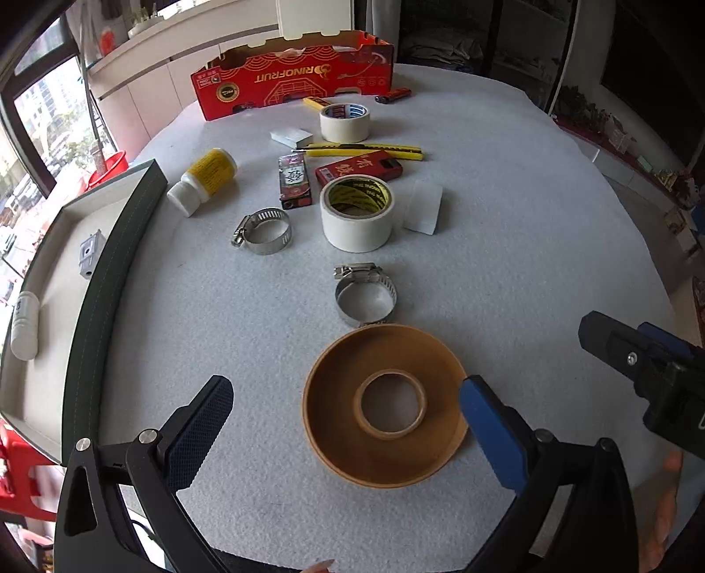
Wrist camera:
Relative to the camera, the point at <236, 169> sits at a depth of 8 in.
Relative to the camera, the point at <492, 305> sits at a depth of 6 in.
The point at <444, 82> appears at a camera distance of 15 in.
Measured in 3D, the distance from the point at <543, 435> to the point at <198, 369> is 7 in.
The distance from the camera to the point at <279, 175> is 8 in.
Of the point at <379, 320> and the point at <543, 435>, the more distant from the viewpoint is the point at <379, 320>.
